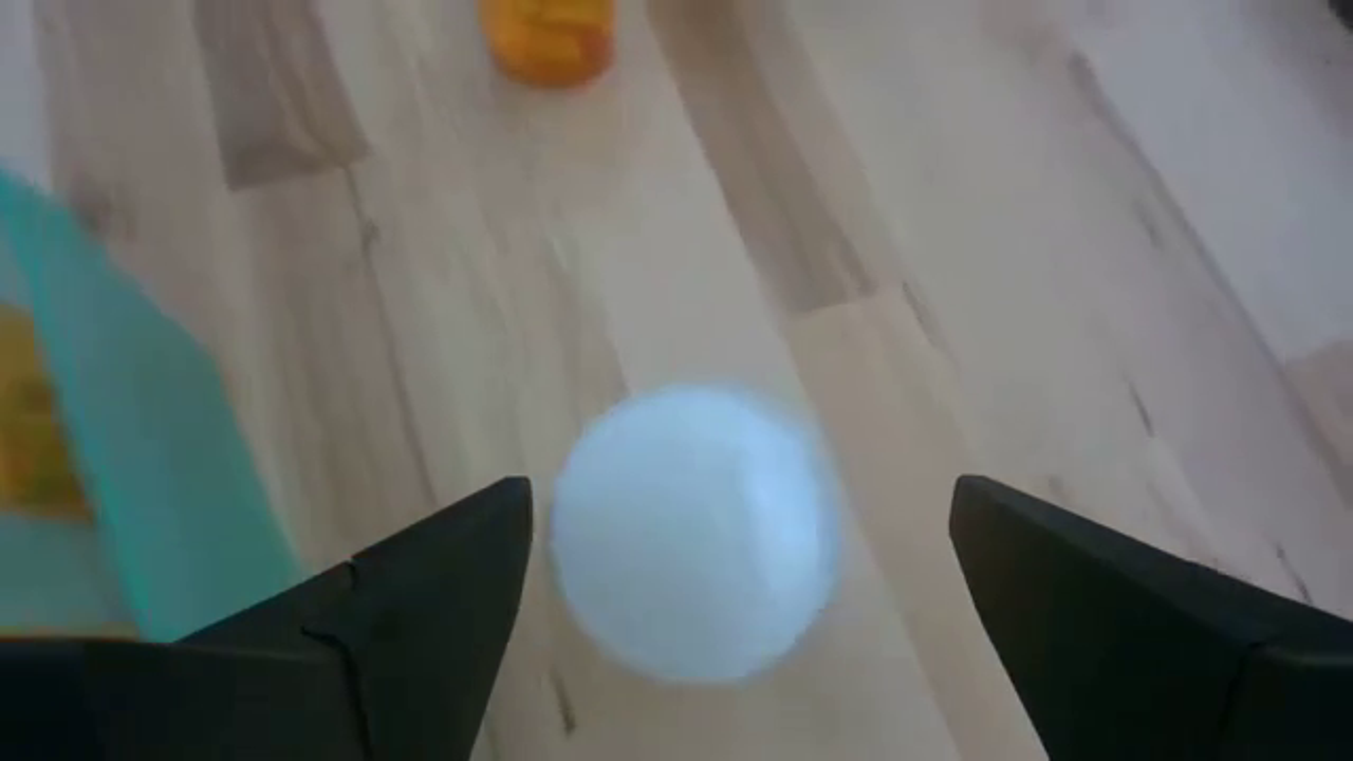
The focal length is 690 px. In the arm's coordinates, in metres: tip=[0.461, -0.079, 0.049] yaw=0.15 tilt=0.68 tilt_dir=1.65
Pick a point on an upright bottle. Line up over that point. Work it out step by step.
Upright bottle: pixel (698, 531)
Going straight down, the gripper lands at: (747, 501)
Error right in the picture: about -0.009 m
Error up in the picture: about -0.006 m
Picture right, in the arm's axes = (cos(yaw), sin(yaw)) = (cos(0.15), sin(0.15)) = (0.989, 0.149)
Picture up, in the arm's axes = (-sin(yaw), cos(yaw)) = (-0.149, 0.989)
Move = error right * picture right + error up * picture up = -0.009 * (0.989, 0.149) + (-0.006) * (-0.149, 0.989) = (-0.008, -0.007) m
Goal = tip + move = (0.461, -0.079) + (-0.008, -0.007) = (0.453, -0.086) m
Length of the move = sqrt((-0.008)^2 + (-0.007)^2) = 0.011 m
Lined up to begin with (within 0.02 m)? 0.011 < 0.02, so yes
